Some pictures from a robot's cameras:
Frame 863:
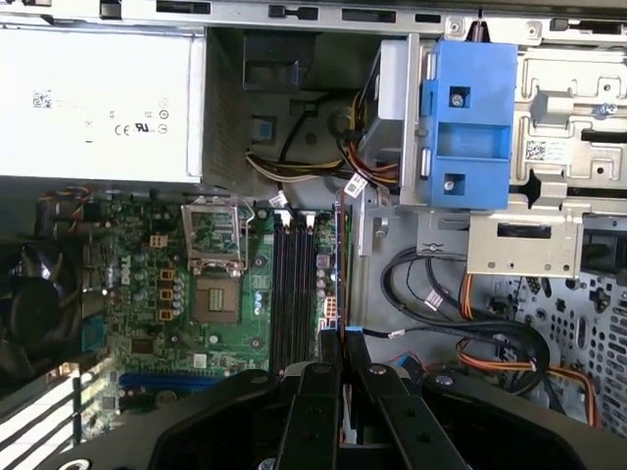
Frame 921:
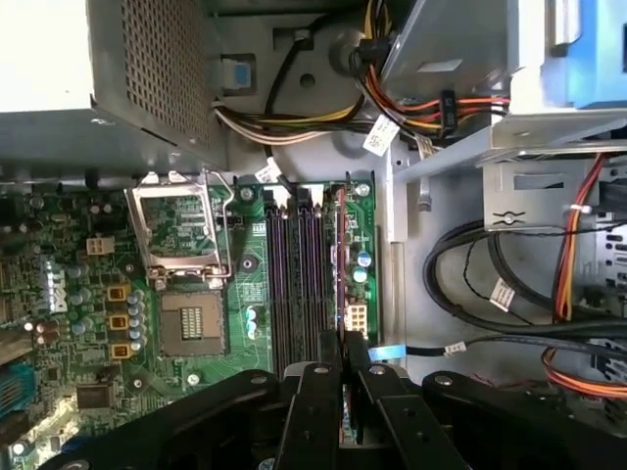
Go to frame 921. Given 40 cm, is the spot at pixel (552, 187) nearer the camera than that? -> Yes
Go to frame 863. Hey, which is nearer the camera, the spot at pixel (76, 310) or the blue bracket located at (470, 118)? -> blue bracket located at (470, 118)
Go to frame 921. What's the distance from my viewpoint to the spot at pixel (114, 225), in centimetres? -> 24.1
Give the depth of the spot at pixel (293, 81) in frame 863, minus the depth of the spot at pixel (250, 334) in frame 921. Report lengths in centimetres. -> -4.2
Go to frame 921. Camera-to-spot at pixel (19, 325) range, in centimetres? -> 24.4
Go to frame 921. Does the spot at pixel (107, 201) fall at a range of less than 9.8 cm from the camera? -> No
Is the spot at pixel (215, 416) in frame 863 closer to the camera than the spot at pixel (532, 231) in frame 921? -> Yes
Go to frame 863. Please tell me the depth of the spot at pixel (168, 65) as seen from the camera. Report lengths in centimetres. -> 20.2
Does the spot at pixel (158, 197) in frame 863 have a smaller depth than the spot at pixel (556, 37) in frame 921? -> No
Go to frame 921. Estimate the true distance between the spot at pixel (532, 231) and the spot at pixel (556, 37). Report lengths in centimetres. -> 12.9
